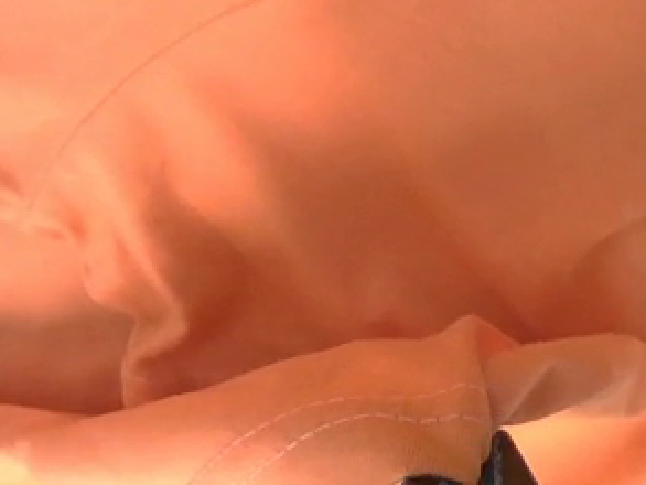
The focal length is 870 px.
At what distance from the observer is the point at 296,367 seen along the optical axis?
0.612 ft

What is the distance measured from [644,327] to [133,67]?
125mm

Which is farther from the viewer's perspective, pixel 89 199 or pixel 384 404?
pixel 89 199

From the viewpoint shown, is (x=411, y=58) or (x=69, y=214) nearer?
(x=411, y=58)

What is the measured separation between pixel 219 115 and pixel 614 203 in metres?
0.084

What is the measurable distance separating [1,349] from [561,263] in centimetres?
17.5

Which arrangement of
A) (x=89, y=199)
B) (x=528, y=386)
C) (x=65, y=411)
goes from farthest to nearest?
(x=65, y=411) > (x=89, y=199) > (x=528, y=386)

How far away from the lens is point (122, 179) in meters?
0.206

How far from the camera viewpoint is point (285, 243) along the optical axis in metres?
0.210

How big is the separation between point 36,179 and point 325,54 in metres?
0.084

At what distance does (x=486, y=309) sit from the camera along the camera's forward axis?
0.661 feet

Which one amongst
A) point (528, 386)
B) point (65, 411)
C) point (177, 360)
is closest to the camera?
point (528, 386)

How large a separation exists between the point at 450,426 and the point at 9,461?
7.75 inches

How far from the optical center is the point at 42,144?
212 mm

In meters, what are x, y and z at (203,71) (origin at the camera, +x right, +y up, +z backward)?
(-0.023, 0.034, -0.186)

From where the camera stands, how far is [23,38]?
195 millimetres

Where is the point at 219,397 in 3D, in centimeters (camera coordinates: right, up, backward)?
(-2.3, -3.5, -19.6)

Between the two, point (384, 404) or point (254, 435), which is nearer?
point (384, 404)

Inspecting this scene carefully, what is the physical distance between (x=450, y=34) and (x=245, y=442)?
0.306 ft

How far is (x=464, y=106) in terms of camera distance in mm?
172

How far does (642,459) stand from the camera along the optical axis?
190mm

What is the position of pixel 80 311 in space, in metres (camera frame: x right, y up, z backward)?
(-0.066, -0.020, -0.255)

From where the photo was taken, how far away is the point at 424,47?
16.6 cm
